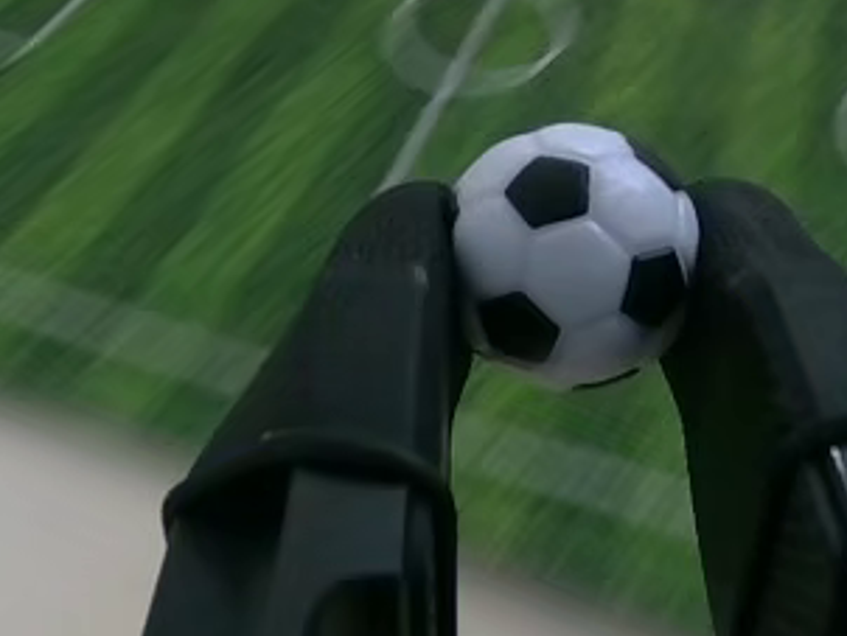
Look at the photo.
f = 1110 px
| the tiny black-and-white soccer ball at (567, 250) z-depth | 3 in |
